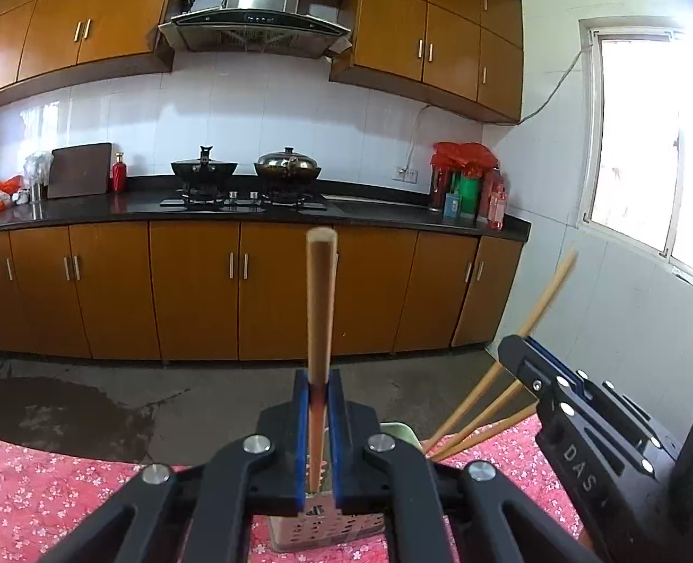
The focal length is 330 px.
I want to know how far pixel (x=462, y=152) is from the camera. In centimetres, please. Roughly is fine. 187cm
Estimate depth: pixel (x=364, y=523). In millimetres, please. 271mm
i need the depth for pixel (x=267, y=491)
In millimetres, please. 63mm
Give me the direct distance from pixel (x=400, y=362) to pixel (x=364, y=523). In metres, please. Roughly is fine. 1.57m
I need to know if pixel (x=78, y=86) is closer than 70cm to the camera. No
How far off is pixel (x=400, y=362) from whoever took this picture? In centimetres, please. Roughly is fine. 180cm
